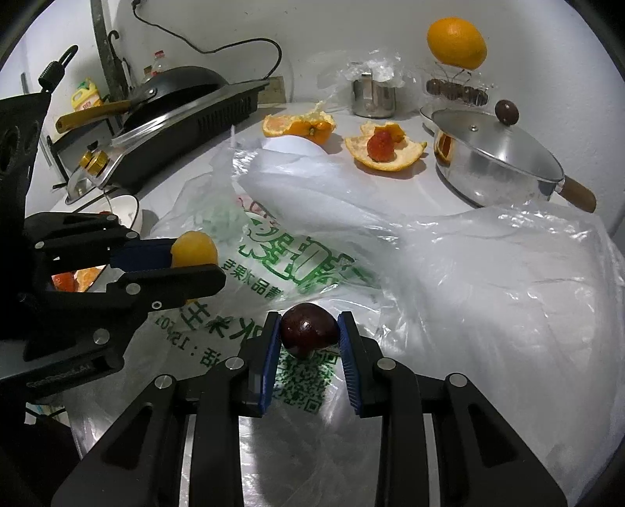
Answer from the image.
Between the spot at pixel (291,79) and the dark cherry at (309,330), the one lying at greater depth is the spot at pixel (291,79).
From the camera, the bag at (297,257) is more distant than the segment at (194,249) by seven centimetres.
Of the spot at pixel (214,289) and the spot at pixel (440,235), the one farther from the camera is the spot at pixel (440,235).
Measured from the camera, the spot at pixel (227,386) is seven centimetres away.
